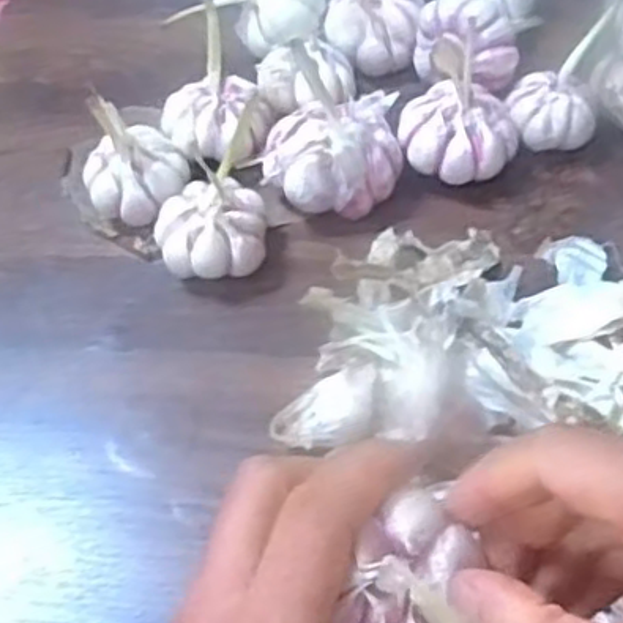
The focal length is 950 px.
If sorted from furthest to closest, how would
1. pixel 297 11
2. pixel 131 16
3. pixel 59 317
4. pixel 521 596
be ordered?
pixel 131 16
pixel 297 11
pixel 59 317
pixel 521 596

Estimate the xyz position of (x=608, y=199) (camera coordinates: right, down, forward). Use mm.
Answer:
(146, -55, 468)

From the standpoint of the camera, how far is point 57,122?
0.524 metres

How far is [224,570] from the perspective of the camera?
25.5cm

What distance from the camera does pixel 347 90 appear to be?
48.6 cm

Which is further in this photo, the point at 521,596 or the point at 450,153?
the point at 450,153

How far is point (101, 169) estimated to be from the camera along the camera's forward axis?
0.458m

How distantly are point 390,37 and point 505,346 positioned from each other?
0.740 ft

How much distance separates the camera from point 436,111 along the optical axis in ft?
1.503

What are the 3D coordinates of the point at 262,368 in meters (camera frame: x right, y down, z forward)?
(-0.022, 0.025, 0.424)

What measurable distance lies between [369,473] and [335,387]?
15.6 cm

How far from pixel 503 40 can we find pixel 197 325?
8.27 inches

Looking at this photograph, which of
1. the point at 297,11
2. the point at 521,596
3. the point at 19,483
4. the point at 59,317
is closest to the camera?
the point at 521,596

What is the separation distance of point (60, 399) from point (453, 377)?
177mm

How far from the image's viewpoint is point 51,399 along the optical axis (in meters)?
0.422

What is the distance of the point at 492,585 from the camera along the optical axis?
24.2 cm

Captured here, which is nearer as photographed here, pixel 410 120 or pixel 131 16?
pixel 410 120

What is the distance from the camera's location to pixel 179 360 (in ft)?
1.411

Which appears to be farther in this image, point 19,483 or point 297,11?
point 297,11

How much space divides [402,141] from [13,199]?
0.204m

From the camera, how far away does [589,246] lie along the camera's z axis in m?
0.439

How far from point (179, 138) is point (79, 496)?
184 mm

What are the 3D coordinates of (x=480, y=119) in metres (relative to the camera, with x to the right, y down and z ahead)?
(0.082, -0.093, 0.459)
